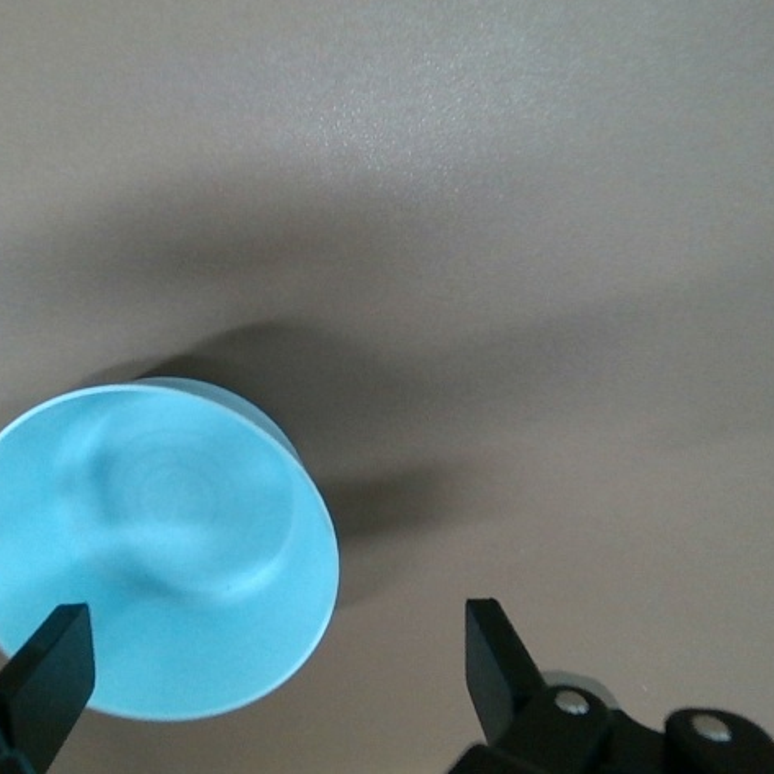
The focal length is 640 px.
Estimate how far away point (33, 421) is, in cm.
19.5
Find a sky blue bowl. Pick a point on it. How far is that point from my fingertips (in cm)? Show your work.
Where the fingertips would meet: at (279, 614), depth ≈ 16.4 cm
Sky blue bowl: at (156, 503), depth ≈ 24.2 cm
Forward = object depth − fingertip depth = 24.2 − 16.4 = 7.8 cm
Right of the fingertips ≈ -5.2 cm
Down from the fingertips ≈ -1.4 cm
Total distance = √(forward² + right² + down²) = √(7.8² + (-5.2)² + (-1.4)²) = 9.5 cm
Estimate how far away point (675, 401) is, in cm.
22.4
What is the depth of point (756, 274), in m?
0.210
